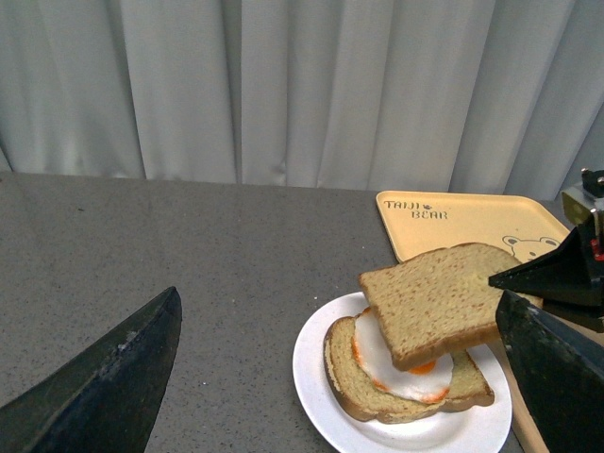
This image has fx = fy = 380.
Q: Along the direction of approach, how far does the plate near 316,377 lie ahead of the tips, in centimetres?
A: about 15.6 centimetres
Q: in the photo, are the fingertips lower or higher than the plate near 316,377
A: higher
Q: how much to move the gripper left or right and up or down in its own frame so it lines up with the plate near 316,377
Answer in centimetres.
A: right 0.4 centimetres, then down 22.5 centimetres
